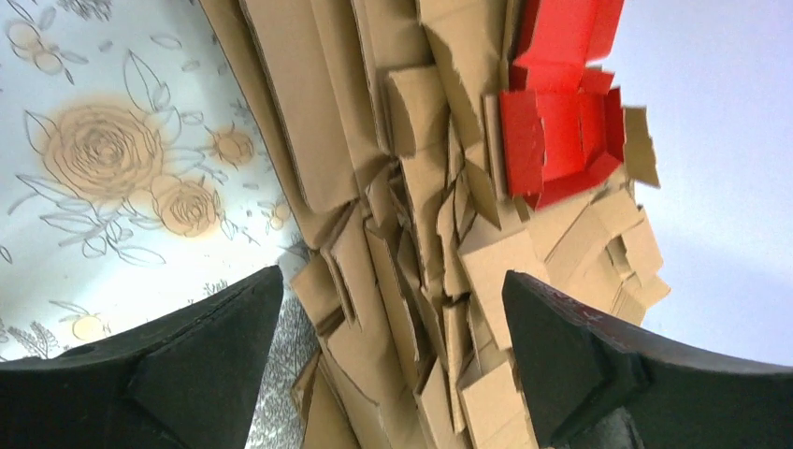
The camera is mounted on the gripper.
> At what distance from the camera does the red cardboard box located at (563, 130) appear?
37.4 cm
